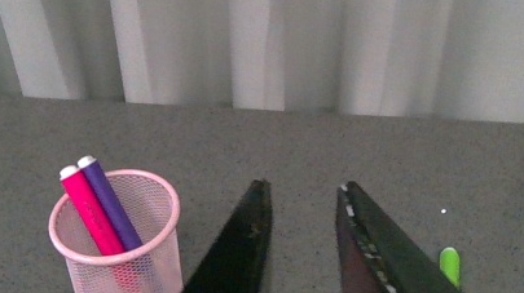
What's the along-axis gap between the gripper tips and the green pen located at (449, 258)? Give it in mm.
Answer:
About 217 mm
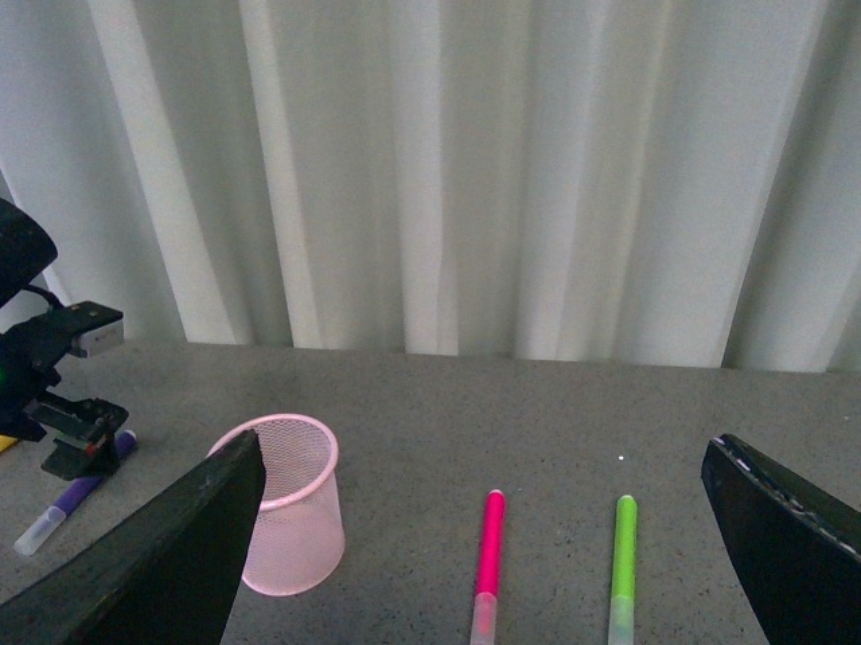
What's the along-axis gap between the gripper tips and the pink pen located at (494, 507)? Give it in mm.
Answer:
About 229 mm
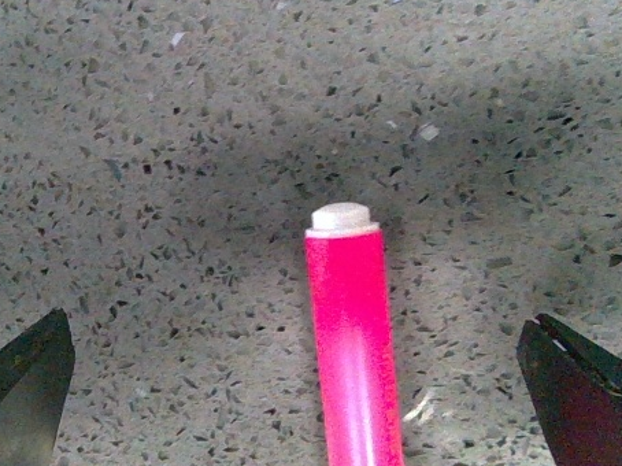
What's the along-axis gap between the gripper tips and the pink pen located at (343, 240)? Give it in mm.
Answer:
About 13 mm
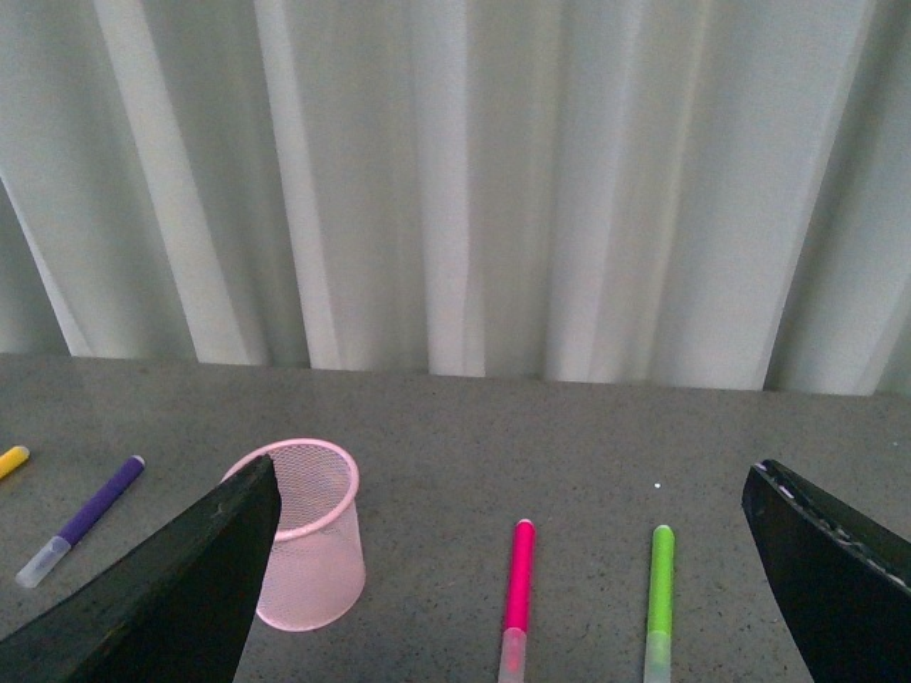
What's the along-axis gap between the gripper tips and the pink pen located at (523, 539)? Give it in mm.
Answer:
About 227 mm
